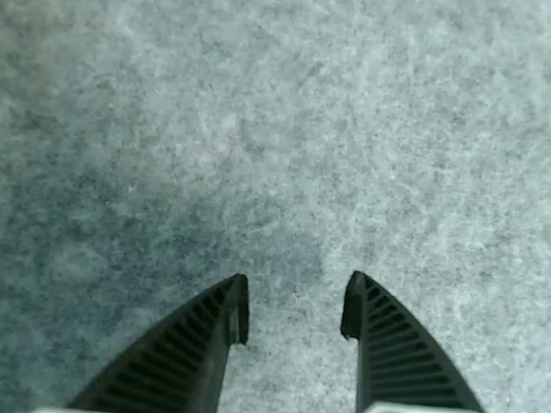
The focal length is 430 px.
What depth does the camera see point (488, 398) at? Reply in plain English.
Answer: Relative to the camera, point (488, 398) sits at a depth of 14.3 cm.
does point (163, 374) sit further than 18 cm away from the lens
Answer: No
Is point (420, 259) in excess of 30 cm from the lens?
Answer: No
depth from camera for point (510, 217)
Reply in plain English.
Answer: From the lens, point (510, 217) is about 15.2 cm away.
